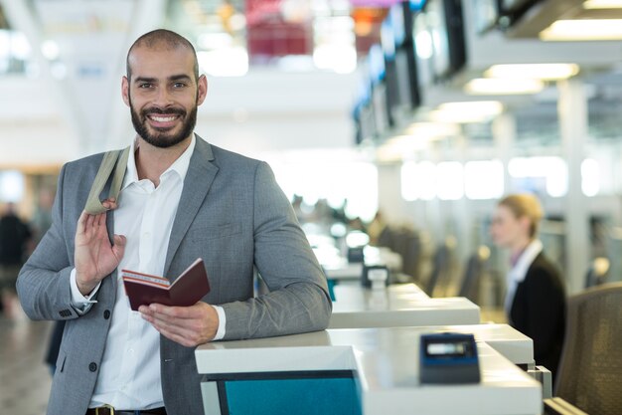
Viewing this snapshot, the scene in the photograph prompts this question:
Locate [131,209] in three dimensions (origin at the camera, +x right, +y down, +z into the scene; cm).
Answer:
(-46, 1, 231)

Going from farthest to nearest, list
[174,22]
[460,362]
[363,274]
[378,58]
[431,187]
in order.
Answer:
[174,22] → [431,187] → [378,58] → [363,274] → [460,362]

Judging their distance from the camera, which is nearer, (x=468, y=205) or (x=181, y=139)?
(x=181, y=139)

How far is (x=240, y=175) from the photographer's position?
7.54 feet

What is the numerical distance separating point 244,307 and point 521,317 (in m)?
2.33

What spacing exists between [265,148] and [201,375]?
58.7 ft

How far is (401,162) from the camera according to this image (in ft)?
71.1

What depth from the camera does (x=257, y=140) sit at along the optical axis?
1997 centimetres

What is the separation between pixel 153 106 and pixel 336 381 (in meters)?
0.79

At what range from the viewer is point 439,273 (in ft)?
23.8

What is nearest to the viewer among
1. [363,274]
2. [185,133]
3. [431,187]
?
[185,133]

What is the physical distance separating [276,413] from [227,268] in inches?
15.7

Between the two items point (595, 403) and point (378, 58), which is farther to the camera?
point (378, 58)

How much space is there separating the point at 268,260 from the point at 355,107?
44.1 ft

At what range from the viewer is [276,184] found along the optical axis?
7.69ft

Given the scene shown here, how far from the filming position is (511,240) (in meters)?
4.73

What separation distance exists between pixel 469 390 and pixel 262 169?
3.13 feet

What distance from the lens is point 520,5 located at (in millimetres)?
3971

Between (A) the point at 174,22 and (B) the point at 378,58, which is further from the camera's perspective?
(A) the point at 174,22

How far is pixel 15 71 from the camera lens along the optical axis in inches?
777

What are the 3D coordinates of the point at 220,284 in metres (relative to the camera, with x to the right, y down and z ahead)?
(-0.23, 0.19, 2.23)

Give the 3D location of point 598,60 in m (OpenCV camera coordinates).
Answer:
(1.80, -0.92, 5.62)

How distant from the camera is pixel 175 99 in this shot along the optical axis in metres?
2.19
